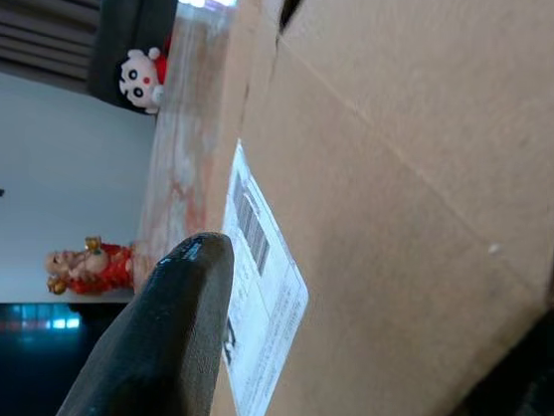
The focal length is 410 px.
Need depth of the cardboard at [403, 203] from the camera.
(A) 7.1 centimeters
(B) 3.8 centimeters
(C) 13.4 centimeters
(A)
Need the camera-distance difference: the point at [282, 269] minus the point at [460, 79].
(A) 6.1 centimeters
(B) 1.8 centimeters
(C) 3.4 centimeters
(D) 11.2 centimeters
(A)
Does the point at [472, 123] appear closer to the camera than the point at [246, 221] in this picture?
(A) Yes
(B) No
(A)
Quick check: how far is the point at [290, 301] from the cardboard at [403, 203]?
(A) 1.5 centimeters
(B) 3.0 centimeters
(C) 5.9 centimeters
(C)
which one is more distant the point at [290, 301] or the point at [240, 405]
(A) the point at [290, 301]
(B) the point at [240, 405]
(B)
